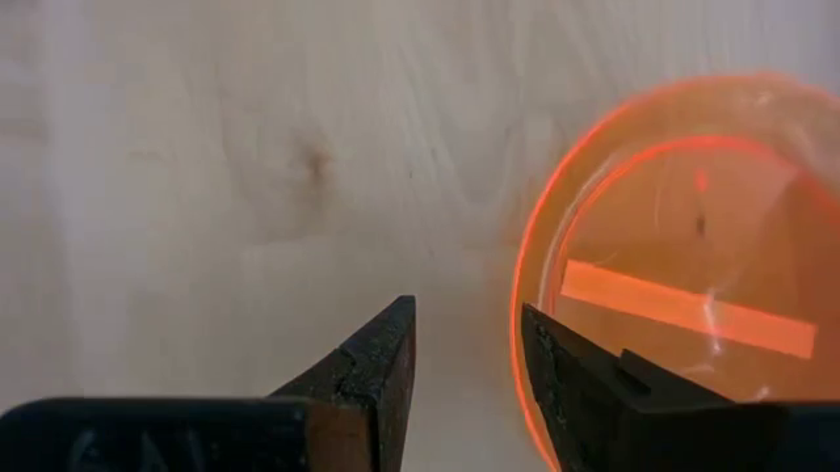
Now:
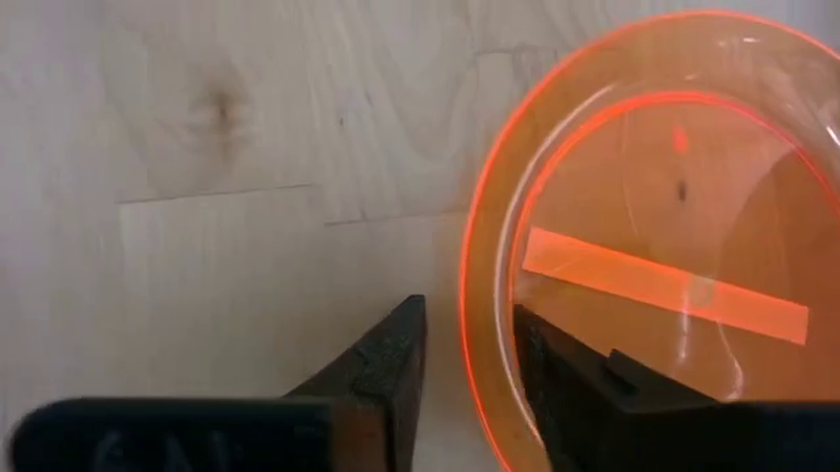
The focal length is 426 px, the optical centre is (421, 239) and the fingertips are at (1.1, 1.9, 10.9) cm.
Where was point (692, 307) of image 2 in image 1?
[708, 326]
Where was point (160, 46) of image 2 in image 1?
[265, 117]
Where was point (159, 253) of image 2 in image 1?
[272, 283]
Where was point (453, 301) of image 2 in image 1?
[505, 324]
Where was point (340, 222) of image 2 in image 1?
[411, 257]
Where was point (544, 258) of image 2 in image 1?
[578, 286]
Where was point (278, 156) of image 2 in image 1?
[361, 205]
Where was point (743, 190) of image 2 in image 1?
[756, 224]
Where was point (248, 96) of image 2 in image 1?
[336, 155]
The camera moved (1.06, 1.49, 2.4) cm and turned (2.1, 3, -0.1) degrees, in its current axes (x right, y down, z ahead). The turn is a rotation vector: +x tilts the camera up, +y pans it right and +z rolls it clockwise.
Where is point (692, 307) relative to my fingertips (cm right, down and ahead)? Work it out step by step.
Same point in image 1: (708, 326)
Lens distortion: small
Without the rotation = (708, 326) rotated by (-2.1, -3, 0.1) degrees = (679, 340)
Disparity in y = 340 − 307 = 33 px
Pixels from centre = 340 − 239 = 101 px
Depth = (focal length × move down − pixels from centre × move ahead) / disparity = (426 × 1.49 − 101 × 2.4) / 33 = (634.74 − 242.4) / 33 = 392.34 / 33 = 11.9 cm
Right of the camera = (x − centre x) × depth / focal length = (692 − 421) × 11.9 / 426 = 7.6 cm
Down from the camera = (y − centre y) × depth / focal length = (307 − 239) × 11.9 / 426 = 1.9 cm
From the fingertips = (right, down, depth) − fingertips = (7.6, 1.9, 11.9) − (1.1, 1.9, 10.9) = (6.5, 0.0, 1.0) cm
Between the fingers? no
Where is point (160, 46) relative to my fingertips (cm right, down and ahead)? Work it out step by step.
Same point in image 1: (265, 117)
Lens distortion: small
Without the rotation = (265, 117) rotated by (-2.1, -3, 0.1) degrees = (241, 131)
Disparity in y = 131 − 46 = 85 px
Pixels from centre = 131 − 239 = -108 px
Depth = (focal length × move down − pixels from centre × move ahead) / disparity = (426 × 1.49 − (-108) × 2.4) / 85 = (634.74 − (-259.2)) / 85 = 893.94 / 85 = 10.5 cm
Right of the camera = (x − centre x) × depth / focal length = (160 − 421) × 10.5 / 426 = -6.4 cm
Down from the camera = (y − centre y) × depth / focal length = (46 − 239) × 10.5 / 426 = -4.8 cm
From the fingertips = (right, down, depth) − fingertips = (-6.4, -4.8, 10.5) − (1.1, 1.9, 10.9) = (-7.5, -6.7, -0.4) cm
Between the fingers? no
